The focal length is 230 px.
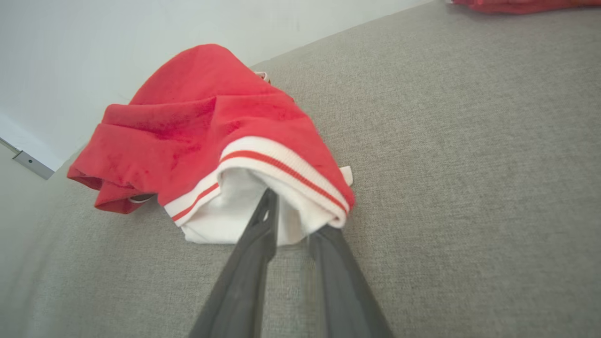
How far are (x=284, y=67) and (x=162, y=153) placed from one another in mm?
208

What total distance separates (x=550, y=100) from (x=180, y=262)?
0.854 feet

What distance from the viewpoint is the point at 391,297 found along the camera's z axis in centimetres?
10.0

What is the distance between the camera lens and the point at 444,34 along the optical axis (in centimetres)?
21.1

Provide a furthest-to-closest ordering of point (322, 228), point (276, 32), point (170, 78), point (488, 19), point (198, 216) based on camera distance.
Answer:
point (276, 32) → point (488, 19) → point (170, 78) → point (198, 216) → point (322, 228)

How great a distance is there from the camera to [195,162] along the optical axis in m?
0.15

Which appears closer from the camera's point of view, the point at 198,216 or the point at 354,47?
the point at 198,216

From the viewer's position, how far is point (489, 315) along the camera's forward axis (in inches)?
3.29

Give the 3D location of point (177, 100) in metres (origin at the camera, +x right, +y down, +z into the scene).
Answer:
(-0.094, -0.064, 0.169)

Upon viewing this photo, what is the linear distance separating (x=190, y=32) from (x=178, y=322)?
2.018 feet

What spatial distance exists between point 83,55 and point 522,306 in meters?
0.93

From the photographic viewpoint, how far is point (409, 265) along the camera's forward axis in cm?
10.5

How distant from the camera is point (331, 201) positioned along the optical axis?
0.08 meters

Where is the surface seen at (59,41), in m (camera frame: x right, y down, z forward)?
(-0.649, -0.384, 0.555)

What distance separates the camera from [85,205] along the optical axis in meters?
0.26

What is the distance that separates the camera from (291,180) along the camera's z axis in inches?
3.37

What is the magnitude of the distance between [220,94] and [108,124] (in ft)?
0.35

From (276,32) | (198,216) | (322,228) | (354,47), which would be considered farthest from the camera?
(276,32)

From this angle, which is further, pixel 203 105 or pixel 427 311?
pixel 203 105

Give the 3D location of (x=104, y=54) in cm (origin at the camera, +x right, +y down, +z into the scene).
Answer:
(-52.7, -34.6, 57.4)

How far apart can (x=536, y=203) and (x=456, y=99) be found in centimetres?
8.5

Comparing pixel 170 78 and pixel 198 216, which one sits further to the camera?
pixel 170 78

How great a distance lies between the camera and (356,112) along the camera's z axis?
180 mm
